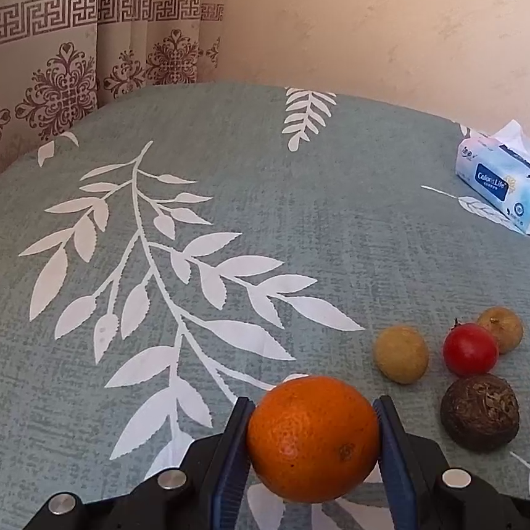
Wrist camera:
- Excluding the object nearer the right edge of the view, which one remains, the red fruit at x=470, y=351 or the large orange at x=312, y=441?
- The large orange
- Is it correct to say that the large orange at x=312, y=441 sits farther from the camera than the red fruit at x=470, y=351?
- No
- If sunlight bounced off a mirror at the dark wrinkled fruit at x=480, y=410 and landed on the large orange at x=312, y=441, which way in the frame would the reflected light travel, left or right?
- Left
